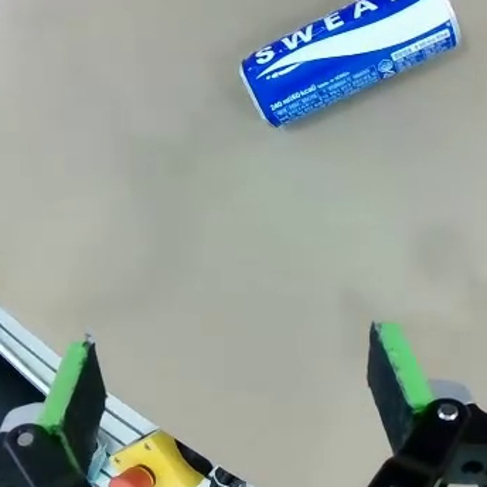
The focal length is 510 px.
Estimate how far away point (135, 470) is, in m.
0.456
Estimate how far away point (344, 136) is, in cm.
33.4
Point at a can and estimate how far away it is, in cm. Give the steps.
Position in the image: (348, 48)
Edge pixels: (333, 12), (367, 87)
Size in the image = √((367 − 333)² + (87 − 12)²) = 82 px
Physical size ≈ 5.0 cm
Distance = focal length × physical size / size in the image = 510 × 5.0 / 82 = 31.1 cm
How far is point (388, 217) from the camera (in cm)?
32.2
